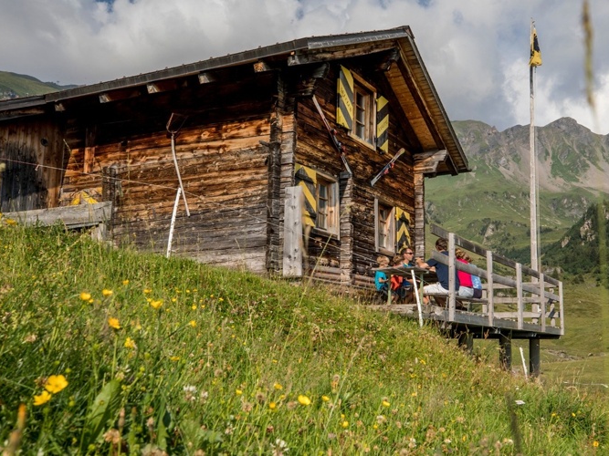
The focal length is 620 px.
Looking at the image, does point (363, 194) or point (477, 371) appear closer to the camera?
point (477, 371)

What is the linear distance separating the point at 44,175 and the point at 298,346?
10214mm

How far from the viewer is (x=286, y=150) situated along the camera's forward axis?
1204cm

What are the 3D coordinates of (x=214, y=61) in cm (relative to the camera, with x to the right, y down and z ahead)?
(-164, -304, 1142)

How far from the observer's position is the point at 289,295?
8.68m

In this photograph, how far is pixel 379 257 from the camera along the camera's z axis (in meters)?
14.6

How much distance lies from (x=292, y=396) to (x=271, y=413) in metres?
0.33

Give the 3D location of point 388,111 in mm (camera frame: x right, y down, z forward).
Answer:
(2206, -3053, 16154)

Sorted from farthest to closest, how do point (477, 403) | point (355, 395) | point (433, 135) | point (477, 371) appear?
point (433, 135) > point (477, 371) > point (477, 403) > point (355, 395)

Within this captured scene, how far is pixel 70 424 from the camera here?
2.05 metres

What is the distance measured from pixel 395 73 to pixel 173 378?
13.9 meters

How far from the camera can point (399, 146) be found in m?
16.9

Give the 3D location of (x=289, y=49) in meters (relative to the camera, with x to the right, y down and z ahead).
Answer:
(-0.26, -3.21, 11.18)

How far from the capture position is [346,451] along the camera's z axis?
9.32ft

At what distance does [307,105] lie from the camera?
1268 cm

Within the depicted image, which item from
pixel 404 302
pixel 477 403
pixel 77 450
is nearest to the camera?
pixel 77 450

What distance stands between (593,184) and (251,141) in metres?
11.7

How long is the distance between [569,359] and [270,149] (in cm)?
6481

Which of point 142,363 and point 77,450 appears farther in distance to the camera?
point 142,363

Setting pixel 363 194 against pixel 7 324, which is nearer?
pixel 7 324

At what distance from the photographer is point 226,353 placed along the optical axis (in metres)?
4.32

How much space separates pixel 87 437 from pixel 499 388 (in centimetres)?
580

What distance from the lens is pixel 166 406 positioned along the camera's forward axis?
2.37 meters
